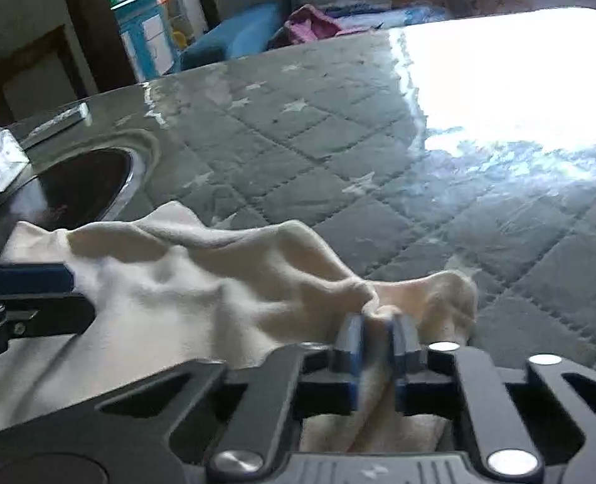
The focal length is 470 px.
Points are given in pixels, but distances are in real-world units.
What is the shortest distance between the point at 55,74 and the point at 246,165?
2575mm

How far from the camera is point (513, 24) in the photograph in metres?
0.445

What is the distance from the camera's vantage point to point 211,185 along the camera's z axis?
32.5 centimetres

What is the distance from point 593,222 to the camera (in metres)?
0.191

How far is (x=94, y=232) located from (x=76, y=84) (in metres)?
2.548

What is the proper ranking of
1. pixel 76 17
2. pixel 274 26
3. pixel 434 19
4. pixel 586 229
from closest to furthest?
1. pixel 586 229
2. pixel 434 19
3. pixel 274 26
4. pixel 76 17

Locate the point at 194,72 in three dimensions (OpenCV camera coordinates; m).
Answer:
(-0.150, -0.231, 0.608)

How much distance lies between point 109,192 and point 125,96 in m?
0.307

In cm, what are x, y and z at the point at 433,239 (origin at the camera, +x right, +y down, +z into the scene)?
(6.5, -0.1, 21.9)

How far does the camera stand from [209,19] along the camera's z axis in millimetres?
2016

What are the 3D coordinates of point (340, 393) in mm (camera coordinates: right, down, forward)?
(9, 33, 97)

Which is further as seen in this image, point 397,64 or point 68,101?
point 68,101

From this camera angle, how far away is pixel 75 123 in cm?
60.3

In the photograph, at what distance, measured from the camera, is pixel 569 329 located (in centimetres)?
15.5

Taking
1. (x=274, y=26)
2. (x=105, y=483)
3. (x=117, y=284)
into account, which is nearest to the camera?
(x=105, y=483)

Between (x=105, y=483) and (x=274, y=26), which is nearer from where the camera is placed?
(x=105, y=483)

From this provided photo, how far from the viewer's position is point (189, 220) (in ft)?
0.855

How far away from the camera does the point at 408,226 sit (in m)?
0.231

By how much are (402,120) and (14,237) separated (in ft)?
0.948

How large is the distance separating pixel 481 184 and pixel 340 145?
11.1cm

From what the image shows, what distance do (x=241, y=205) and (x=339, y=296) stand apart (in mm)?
155

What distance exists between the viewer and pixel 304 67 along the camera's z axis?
1.578 ft

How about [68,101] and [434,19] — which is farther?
[68,101]
